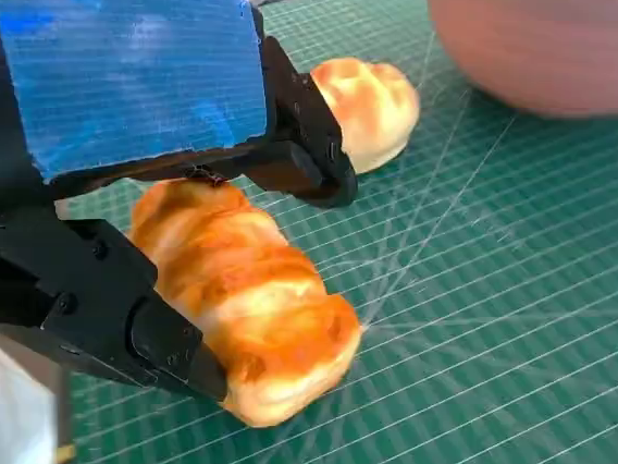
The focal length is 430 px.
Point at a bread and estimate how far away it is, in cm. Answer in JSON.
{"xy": [373, 100], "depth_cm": 22.1}
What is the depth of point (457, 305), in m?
0.184
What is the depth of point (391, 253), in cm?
20.6
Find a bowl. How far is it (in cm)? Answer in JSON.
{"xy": [528, 22], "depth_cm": 19.1}
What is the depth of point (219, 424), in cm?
16.3
